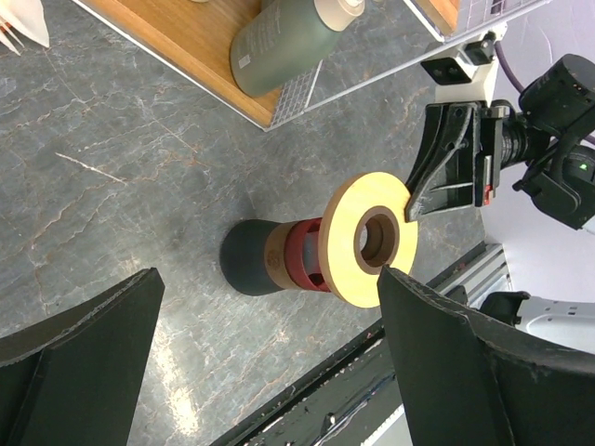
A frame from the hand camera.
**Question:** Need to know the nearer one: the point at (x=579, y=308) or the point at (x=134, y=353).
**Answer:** the point at (x=134, y=353)

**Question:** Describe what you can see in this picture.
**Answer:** Your open gripper is above a grey marbled surface, where another robot arm's black gripper is at the rim of a yellow disc on a dark and red cylindrical object, near a wooden shelf holding a grey-green bottle.

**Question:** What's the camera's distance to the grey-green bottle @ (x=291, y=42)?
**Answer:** 39.6 centimetres

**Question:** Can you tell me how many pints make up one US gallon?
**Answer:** Eight pints

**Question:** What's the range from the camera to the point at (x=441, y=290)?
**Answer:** 74.8 centimetres

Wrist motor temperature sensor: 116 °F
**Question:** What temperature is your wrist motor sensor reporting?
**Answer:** Your wrist motor sensor reports 116 °F.

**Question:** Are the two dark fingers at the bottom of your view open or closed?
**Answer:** Your gripper is open, with a wide gap between its fingers.

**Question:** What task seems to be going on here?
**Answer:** Handling a round stacked object with two arms

